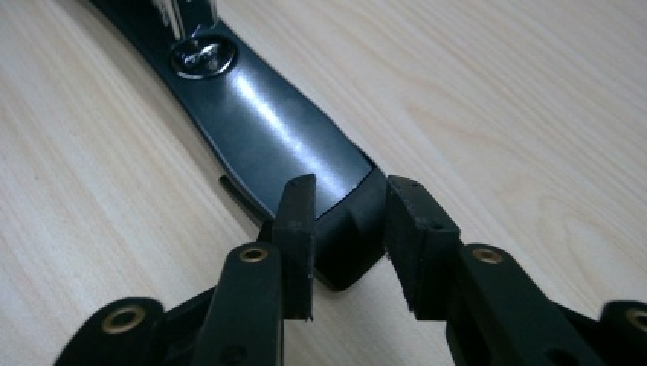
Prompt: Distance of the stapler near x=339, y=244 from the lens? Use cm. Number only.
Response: 11.6

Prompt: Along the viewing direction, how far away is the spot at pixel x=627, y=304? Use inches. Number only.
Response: 2.4

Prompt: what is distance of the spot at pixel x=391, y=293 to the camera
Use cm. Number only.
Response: 12.5

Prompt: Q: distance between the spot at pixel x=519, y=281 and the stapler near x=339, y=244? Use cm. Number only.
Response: 6.3

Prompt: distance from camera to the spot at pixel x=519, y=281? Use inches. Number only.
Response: 2.4

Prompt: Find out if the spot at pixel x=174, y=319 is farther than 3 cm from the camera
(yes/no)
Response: Yes.

